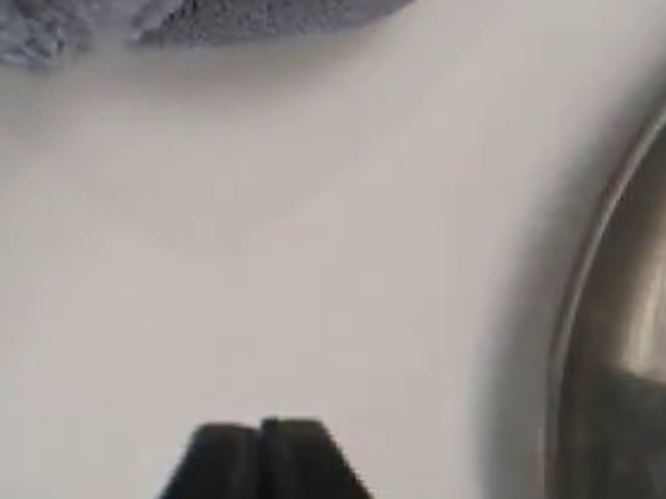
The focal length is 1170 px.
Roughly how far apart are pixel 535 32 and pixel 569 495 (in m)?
0.107

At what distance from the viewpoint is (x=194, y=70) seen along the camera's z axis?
262 millimetres

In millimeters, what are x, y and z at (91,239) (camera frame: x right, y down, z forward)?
(-56, -2, 269)

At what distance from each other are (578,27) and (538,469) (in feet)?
0.342

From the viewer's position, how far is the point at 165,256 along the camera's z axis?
270 millimetres

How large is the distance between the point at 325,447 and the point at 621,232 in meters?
0.173

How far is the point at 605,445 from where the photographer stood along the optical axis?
0.924ft

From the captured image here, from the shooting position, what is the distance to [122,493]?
0.282 metres

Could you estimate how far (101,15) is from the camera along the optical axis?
154 mm

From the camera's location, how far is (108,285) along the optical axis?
10.66 inches

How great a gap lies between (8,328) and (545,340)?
12.6cm

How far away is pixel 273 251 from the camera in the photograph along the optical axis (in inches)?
10.70

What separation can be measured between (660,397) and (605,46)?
0.270 ft

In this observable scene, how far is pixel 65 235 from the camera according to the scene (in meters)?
0.268

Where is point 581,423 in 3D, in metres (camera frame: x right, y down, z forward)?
(0.057, 0.040, 0.278)

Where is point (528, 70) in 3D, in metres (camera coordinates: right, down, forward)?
(0.044, -0.040, 0.267)

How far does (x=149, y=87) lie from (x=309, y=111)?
3.7 centimetres

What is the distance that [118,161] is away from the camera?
0.869 feet
